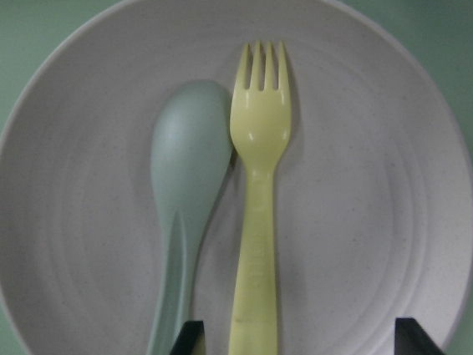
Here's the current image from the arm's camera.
How should I move, left or right, to get my gripper in line with the spoon?
left

How far does the plate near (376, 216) sit to either side of the jaws? [m] Round it. Count right as positive.
0.04

Please give the horizontal and the vertical move that line up the jaws with the fork. [m] Round it. Positive means right and up.
[-0.02, 0.09]

How much more forward travel do the fingers need to be level with the spoon? [m] Round it.
0.01

If the gripper moves 0.013 m in the direction it points, is it still short of the plate, or not? (yes/no)
yes

